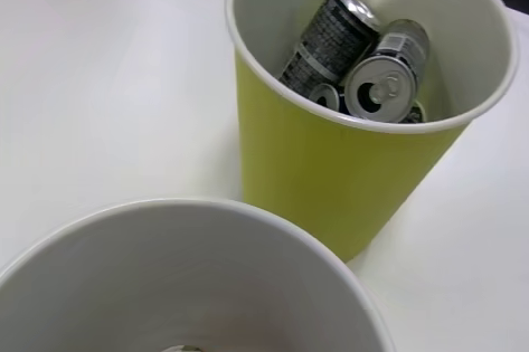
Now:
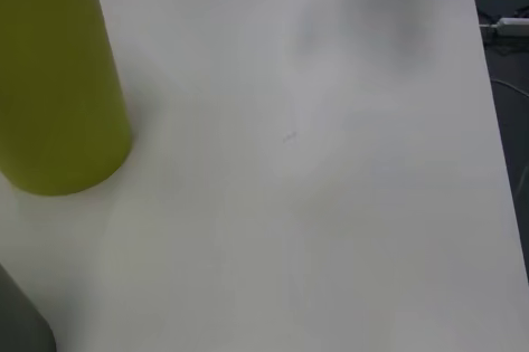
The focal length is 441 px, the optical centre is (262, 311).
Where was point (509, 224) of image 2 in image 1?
out of view
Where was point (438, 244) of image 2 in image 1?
out of view
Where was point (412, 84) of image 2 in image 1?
out of view
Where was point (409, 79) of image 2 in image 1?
out of view
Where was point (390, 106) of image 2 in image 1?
out of view
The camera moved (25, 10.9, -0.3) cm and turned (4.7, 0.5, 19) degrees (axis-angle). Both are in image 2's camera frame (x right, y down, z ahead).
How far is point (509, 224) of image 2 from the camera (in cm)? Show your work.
In image 1: out of view, so can't triangulate
Estimated depth ≈ 44.8 cm
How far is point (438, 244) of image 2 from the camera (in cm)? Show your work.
In image 1: out of view, so can't triangulate
Estimated depth ≈ 44.0 cm
